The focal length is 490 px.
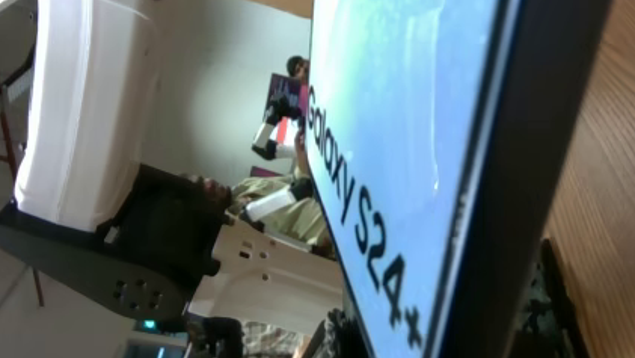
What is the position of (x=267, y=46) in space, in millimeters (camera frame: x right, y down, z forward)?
(-461, -1277, 4768)

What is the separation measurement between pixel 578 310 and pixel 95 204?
1.439 feet

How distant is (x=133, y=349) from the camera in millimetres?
5112

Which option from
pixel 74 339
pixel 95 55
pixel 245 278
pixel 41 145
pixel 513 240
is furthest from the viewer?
pixel 74 339

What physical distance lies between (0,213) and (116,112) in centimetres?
11.3

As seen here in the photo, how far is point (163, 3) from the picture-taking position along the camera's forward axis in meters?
0.26

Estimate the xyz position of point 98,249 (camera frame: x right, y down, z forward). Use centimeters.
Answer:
(-13.9, 4.5, 33.5)

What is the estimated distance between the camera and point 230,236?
1.231 feet

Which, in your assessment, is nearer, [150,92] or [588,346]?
[150,92]

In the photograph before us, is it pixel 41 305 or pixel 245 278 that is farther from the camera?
pixel 41 305

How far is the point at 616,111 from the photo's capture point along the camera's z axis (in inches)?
18.75

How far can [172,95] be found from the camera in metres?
4.99

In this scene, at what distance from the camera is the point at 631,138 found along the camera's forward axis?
1.462ft

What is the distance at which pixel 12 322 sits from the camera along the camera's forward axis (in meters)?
4.85

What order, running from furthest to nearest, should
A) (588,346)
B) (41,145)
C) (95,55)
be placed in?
(588,346) → (41,145) → (95,55)

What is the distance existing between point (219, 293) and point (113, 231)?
8.4 cm

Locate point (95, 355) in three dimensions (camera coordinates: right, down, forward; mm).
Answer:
(-2090, 1683, 4983)

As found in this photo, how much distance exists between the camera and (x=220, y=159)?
5179mm

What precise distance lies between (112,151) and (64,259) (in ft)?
0.29

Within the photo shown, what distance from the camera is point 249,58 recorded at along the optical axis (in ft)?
15.83

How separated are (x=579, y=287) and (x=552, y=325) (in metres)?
0.05

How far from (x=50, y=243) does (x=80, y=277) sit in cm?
3.3

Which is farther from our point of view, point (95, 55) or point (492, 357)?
point (95, 55)
